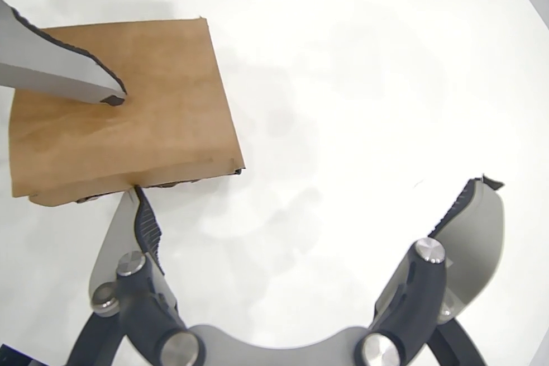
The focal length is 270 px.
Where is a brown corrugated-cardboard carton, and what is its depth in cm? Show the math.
Location: (172, 131)
Endpoints: (9, 125), (223, 86)
Span in the image = √((223 − 9)² + (125 − 86)²) = 218 px
Actual span ≈ 8.6 cm
Depth = focal length × actual span / span in the image = 270 × 8.6 / 218 = 10.7 cm
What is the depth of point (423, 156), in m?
0.277
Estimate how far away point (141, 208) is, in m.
0.110
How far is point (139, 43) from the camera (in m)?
0.122
